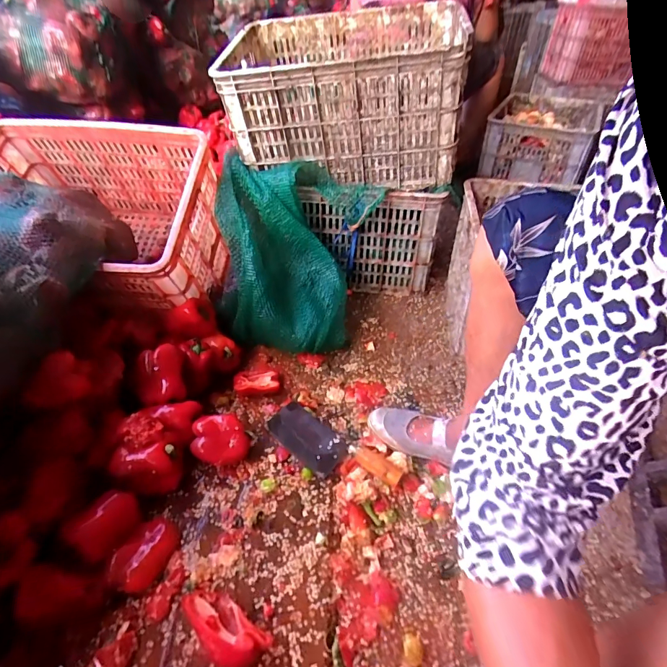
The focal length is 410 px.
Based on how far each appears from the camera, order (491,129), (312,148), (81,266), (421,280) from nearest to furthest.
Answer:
(81,266) < (312,148) < (421,280) < (491,129)

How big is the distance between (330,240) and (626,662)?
924 mm

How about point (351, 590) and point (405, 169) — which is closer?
point (351, 590)

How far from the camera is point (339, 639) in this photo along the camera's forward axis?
0.529 metres

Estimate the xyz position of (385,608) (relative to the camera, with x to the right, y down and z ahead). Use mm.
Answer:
(71, 376, 560)

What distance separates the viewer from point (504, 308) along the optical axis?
512 millimetres

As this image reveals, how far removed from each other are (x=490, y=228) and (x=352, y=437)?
473mm

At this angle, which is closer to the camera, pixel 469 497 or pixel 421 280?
pixel 469 497

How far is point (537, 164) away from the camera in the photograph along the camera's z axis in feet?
4.688

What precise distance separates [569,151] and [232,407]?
1.357 meters

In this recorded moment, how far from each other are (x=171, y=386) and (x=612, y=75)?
2.276 m

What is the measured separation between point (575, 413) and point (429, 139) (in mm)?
798

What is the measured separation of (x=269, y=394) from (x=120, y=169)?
2.271ft

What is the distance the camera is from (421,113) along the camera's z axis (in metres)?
0.836

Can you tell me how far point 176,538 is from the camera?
2.012 feet

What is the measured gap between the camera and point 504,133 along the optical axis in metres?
1.438

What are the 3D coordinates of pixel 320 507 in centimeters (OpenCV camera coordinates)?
(-2.0, 27.8, 65.4)

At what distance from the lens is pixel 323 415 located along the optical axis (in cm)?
80.5

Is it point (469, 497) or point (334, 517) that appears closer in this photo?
point (469, 497)

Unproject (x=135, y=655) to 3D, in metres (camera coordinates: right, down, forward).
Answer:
(-0.244, 0.396, 0.505)

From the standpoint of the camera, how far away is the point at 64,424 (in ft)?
2.087

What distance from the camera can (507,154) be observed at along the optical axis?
1462mm

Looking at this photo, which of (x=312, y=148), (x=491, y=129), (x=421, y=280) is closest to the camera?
(x=312, y=148)
